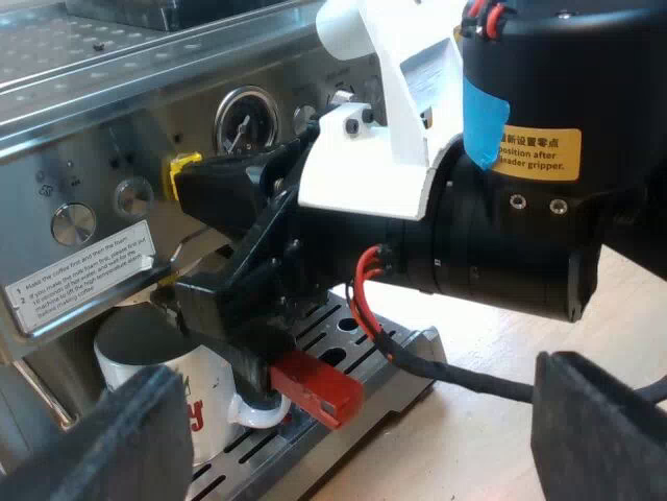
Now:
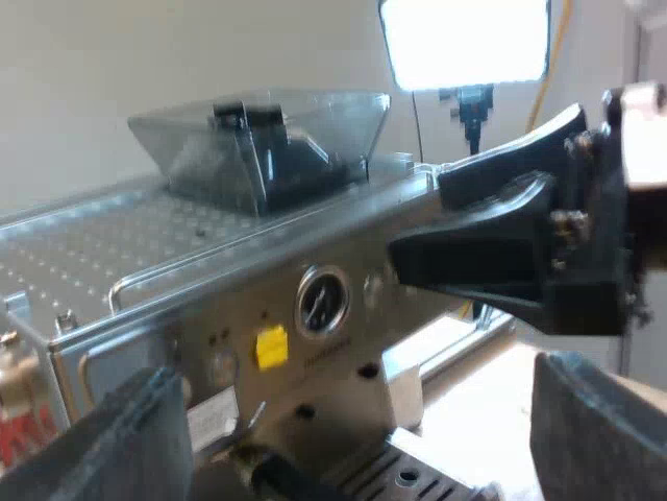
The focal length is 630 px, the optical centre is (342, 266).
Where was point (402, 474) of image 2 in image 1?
[342, 321]
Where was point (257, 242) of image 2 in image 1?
[166, 51]
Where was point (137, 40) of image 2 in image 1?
out of view
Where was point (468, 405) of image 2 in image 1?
hidden
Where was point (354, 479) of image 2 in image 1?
[294, 329]
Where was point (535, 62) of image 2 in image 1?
out of view
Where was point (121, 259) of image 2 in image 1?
[3, 73]
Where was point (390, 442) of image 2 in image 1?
[332, 291]
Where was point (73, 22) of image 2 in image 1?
out of view
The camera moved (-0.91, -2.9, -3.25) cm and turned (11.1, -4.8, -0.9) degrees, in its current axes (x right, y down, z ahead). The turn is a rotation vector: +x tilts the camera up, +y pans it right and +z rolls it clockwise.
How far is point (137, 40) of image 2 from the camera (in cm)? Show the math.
Same point in image 1: out of view, so can't triangulate
Depth ≈ 76.6 cm
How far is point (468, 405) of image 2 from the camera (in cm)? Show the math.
Same point in image 1: hidden, so can't triangulate
Depth ≈ 75.1 cm
